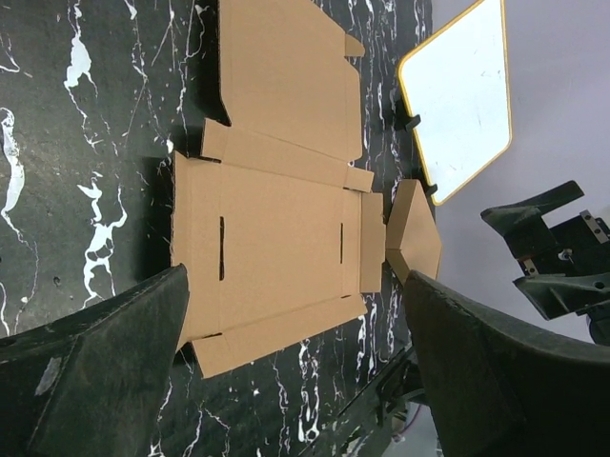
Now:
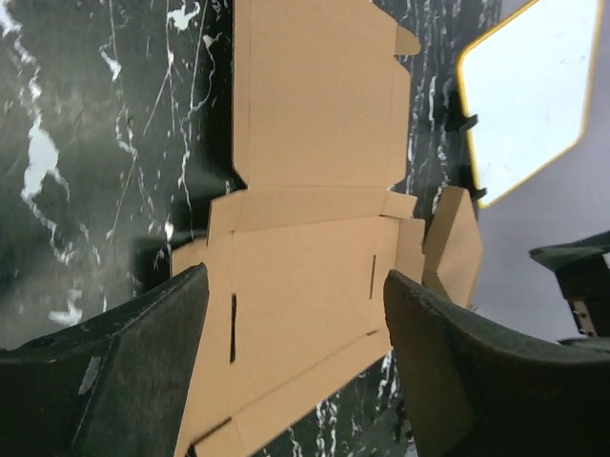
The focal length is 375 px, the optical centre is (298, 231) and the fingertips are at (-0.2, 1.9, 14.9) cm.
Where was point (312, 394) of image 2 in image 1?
[293, 332]
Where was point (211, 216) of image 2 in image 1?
[203, 138]
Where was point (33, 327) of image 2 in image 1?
[66, 192]
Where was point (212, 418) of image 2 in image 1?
[205, 328]
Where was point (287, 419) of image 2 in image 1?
[271, 346]
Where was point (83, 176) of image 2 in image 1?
[107, 84]
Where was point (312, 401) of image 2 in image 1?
[293, 337]
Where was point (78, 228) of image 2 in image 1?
[102, 123]
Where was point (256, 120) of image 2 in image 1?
[236, 75]
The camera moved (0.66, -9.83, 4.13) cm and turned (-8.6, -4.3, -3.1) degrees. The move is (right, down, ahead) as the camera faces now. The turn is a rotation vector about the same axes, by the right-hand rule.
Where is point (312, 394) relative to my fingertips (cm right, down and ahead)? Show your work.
In image 1: (293, 332)
Lens distortion: small
Corrected for the turn = (293, 332) rotated by (8.6, 4.3, 3.1) degrees = (317, 274)
Shift in y = 274 - 394 = -120 px
Pixels from centre = 274 - 231 = 43 px
Depth = (focal length × move down - pixels from centre × move ahead) / shift = (375 × (-9.83) - 43 × 4.13) / (-120) = (-3686.25 - 177.59) / (-120) = -3863.84 / (-120) = 32.2 cm
Right of the camera ≈ 1.2 cm
Down from the camera ≈ 14.2 cm
Offset = (right, down, depth) - fingertips = (1.2, 14.2, 32.2) - (-0.2, 1.9, 14.9) = (1.4, 12.3, 17.3) cm
Between the fingers? no
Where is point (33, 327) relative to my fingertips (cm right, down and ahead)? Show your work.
In image 1: (66, 192)
Lens distortion: small
Corrected for the turn = (66, 192) rotated by (8.6, 4.3, 3.1) degrees = (101, 125)
Shift in y = 125 - 327 = -202 px
Pixels from centre = 125 - 231 = -106 px
Depth = (focal length × move down - pixels from centre × move ahead) / shift = (375 × (-9.83) - (-106) × 4.13) / (-202) = (-3686.25 - (-437.78)) / (-202) = -3248.47 / (-202) = 16.1 cm
Right of the camera = (x - centre x) × depth / focal length = (33 - 298) × 16.1 / 375 = -11.4 cm
Down from the camera = (y - centre y) × depth / focal length = (327 - 231) × 16.1 / 375 = 4.1 cm
Offset = (right, down, depth) - fingertips = (-11.4, 4.1, 16.1) - (-0.2, 1.9, 14.9) = (-11.2, 2.2, 1.2) cm
Between the fingers? no
